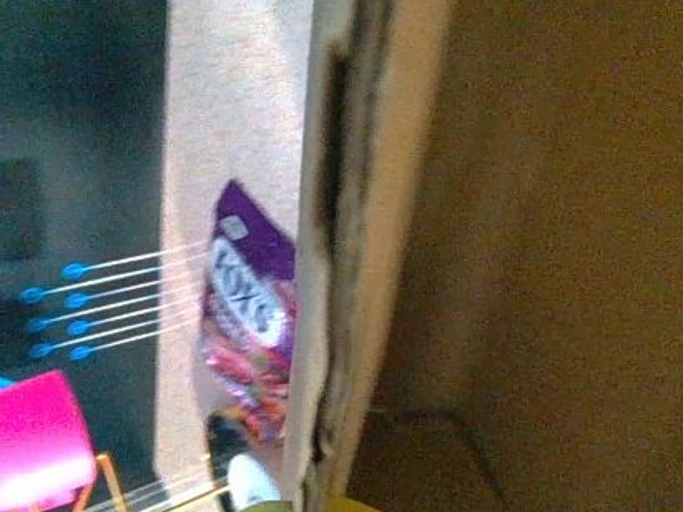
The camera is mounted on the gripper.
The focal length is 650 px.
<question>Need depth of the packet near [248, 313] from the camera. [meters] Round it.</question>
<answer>0.42 m</answer>
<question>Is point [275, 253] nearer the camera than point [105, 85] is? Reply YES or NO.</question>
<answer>YES</answer>
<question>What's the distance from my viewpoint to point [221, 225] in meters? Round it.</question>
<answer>0.45 m</answer>
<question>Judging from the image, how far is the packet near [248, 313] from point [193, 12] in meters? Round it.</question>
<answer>0.21 m</answer>
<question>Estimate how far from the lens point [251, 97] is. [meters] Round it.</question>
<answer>0.42 m</answer>
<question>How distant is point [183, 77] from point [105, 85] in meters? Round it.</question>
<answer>0.06 m</answer>
